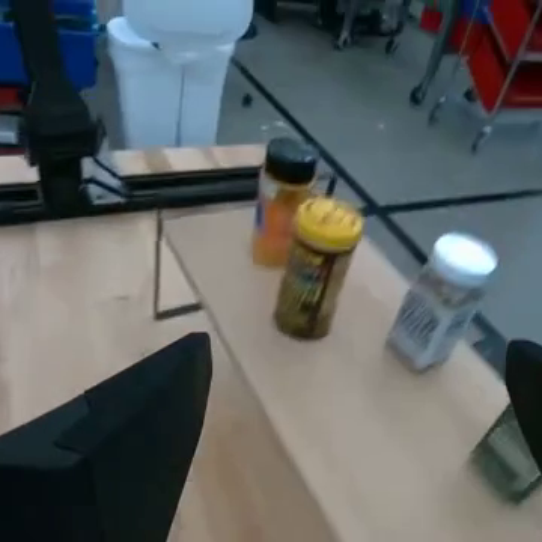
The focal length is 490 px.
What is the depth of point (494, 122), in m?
3.129
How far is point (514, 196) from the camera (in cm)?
269.5
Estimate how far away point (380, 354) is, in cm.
40.3
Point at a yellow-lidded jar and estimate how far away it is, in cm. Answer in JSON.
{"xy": [328, 225], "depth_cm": 33.7}
